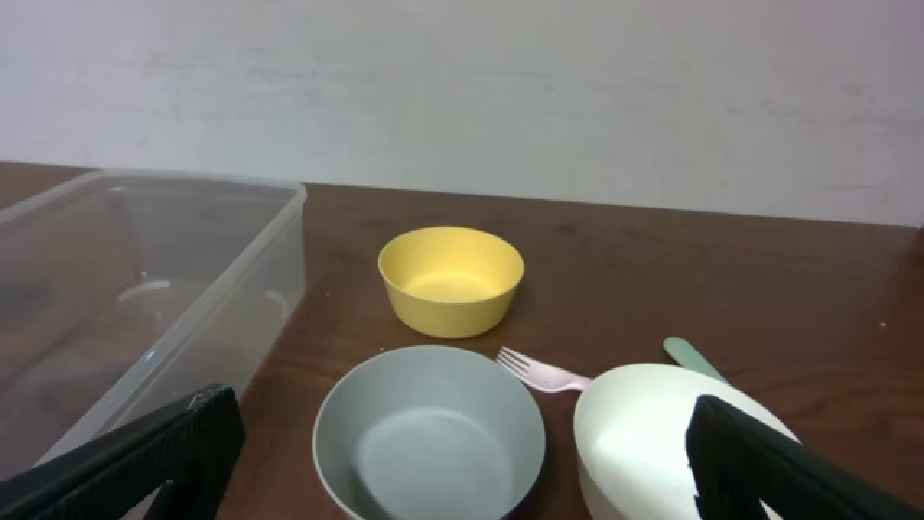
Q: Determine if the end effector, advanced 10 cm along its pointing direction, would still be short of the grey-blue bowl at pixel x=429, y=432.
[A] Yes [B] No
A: [A] Yes
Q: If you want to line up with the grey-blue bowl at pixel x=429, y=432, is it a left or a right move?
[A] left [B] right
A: [A] left
